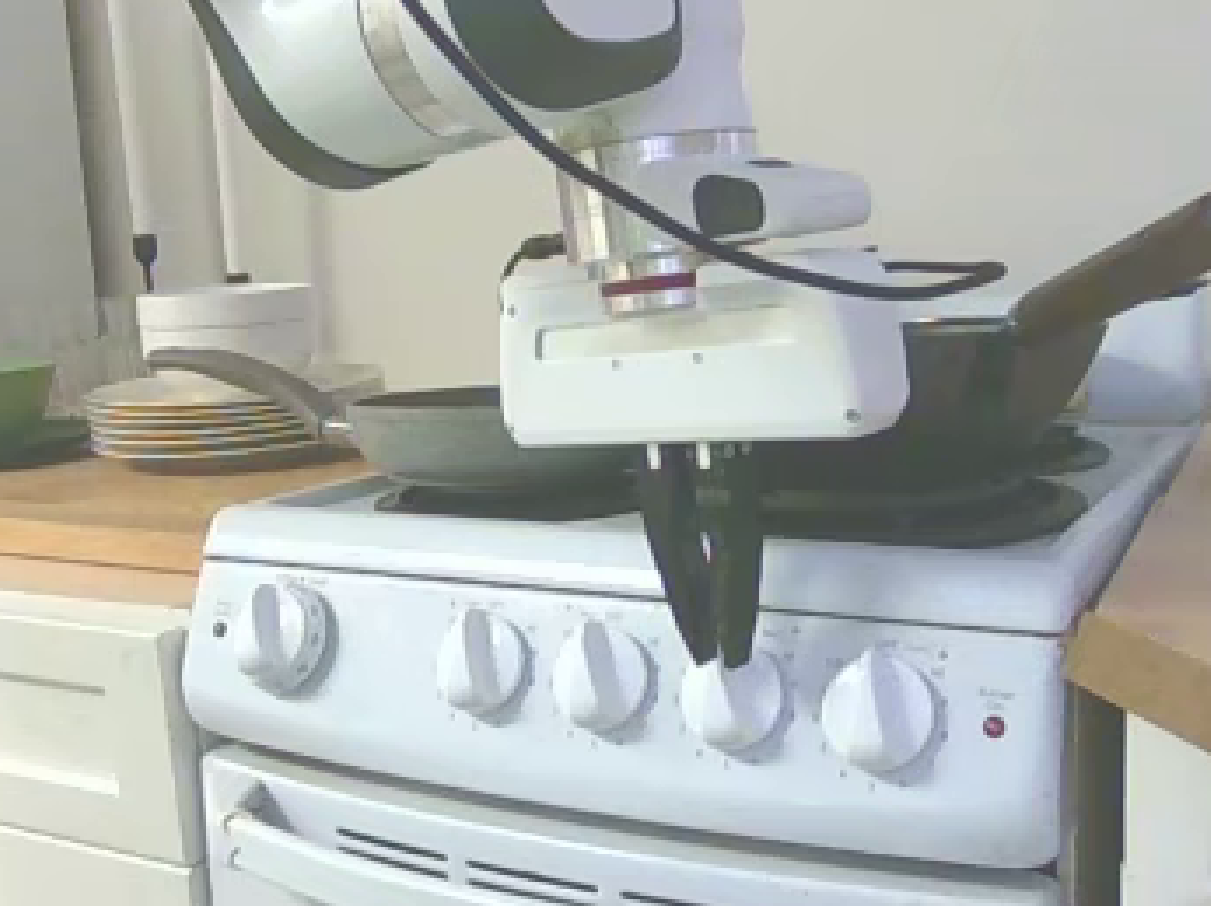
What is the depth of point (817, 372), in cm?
53.1
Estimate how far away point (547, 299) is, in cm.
62.1
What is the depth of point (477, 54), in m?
0.473
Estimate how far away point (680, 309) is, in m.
0.575
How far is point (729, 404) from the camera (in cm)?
56.1
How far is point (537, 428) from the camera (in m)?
0.638
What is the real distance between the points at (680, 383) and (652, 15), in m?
0.150
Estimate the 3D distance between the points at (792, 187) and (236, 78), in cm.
22.4
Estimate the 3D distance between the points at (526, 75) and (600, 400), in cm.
17.2
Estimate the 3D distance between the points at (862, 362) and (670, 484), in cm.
11.6
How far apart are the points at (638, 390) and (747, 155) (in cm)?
10.8
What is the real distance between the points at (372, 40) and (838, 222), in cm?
18.5
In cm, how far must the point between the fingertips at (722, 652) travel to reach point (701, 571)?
4.0
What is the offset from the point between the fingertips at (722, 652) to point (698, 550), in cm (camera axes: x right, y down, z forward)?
-1.1, -4.6, -1.4
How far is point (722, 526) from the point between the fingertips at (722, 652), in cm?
6.2
